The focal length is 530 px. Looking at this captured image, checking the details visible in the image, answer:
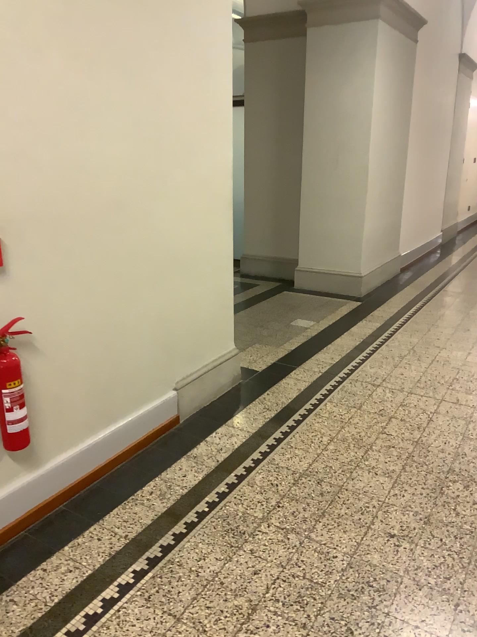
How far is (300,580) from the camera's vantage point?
197cm

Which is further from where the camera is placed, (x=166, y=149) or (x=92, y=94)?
(x=166, y=149)

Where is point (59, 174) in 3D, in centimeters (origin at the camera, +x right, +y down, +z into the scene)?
(-74, -57, 219)

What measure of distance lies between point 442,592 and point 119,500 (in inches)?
54.6

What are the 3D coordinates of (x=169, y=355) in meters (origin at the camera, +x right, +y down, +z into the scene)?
(-0.39, 0.25, 3.04)

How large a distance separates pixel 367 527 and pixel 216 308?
1671mm

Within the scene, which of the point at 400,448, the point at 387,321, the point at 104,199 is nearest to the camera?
the point at 104,199

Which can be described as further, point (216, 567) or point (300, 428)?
point (300, 428)

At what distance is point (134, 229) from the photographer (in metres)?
2.62

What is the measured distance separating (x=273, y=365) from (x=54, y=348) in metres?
1.95

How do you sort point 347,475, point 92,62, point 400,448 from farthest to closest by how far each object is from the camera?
point 400,448, point 347,475, point 92,62

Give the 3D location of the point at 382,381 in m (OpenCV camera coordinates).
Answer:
(1.01, 0.48, 3.67)

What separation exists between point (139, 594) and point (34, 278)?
1.27 metres

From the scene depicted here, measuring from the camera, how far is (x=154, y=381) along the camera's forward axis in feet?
9.65

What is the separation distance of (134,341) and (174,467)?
68cm

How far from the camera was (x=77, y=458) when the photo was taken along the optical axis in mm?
2482

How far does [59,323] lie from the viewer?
7.58 ft

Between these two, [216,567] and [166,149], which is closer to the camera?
[216,567]

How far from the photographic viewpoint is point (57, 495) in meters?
2.38

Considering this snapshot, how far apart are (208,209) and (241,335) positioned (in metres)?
1.56

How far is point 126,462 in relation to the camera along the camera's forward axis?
2.70 meters

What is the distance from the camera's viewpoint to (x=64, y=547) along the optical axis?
212 centimetres

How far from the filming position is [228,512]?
7.70 ft
